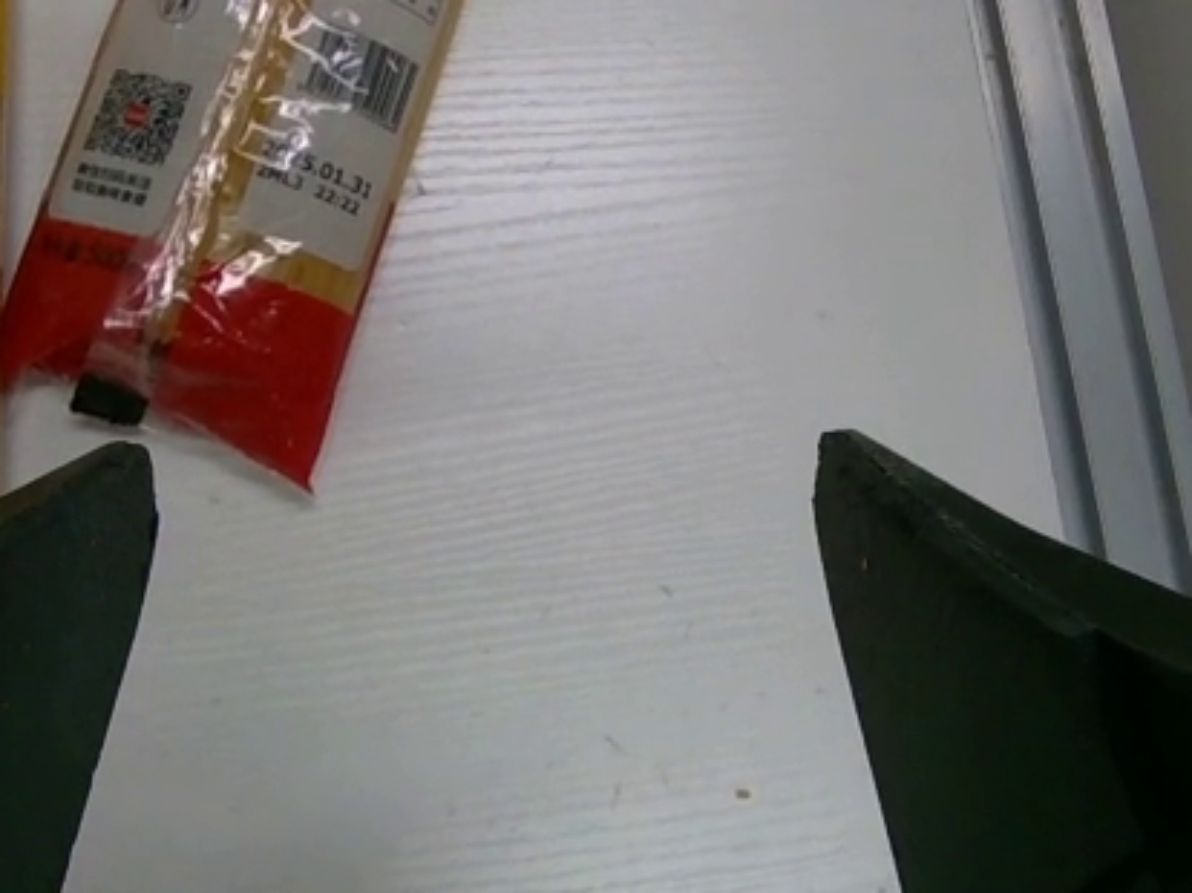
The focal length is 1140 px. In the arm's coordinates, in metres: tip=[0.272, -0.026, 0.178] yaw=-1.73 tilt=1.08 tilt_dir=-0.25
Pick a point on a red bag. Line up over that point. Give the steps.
Red bag: at (321, 47)
Where the gripper would land: (407, 506)
Offset right in the picture ≈ -0.026 m
Offset up in the picture ≈ 0.112 m
Picture right, in the arm's axes = (cos(yaw), sin(yaw)) = (cos(-1.73), sin(-1.73)) = (-0.159, -0.987)
Picture up, in the arm's axes = (-sin(yaw), cos(yaw)) = (0.987, -0.159)
Move = offset right * picture right + offset up * picture up = -0.026 * (-0.159, -0.987) + 0.112 * (0.987, -0.159) = (0.115, 0.008) m
New position = tip + move = (0.272, -0.026) + (0.115, 0.008) = (0.387, -0.018) m
Length of the move = sqrt(0.115^2 + 0.008^2) = 0.115 m
Already lined up (within 0.02 m)? 0.115 >= 0.02, so no
